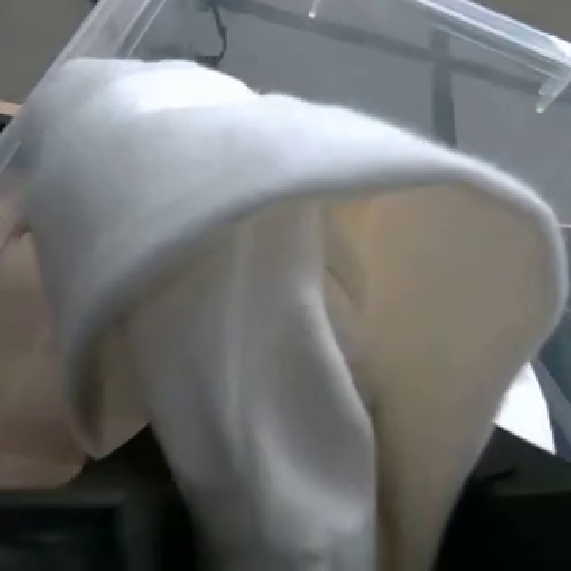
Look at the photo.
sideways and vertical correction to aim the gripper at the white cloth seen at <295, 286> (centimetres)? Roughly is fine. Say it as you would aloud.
Left: one centimetre and up: three centimetres

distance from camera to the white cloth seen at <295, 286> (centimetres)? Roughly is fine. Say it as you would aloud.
Seven centimetres

